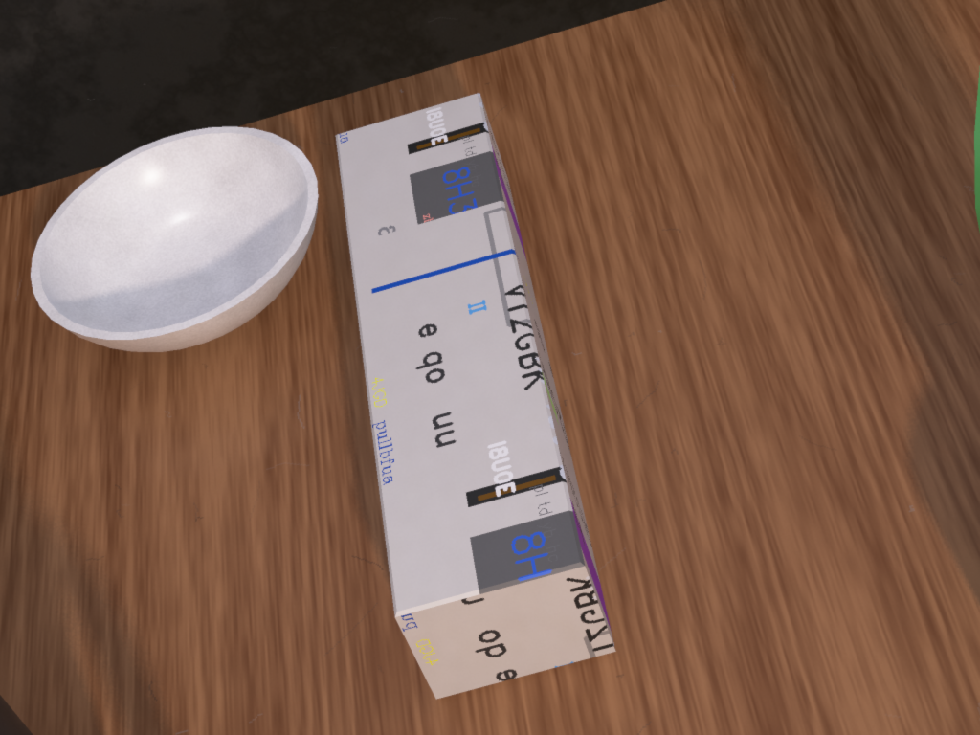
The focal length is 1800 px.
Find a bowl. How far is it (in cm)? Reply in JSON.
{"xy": [178, 240], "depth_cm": 57.2}
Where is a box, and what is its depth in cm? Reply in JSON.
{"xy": [464, 408], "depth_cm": 44.6}
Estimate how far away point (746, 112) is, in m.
0.55
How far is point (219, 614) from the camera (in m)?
0.47
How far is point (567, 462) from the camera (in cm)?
44.7
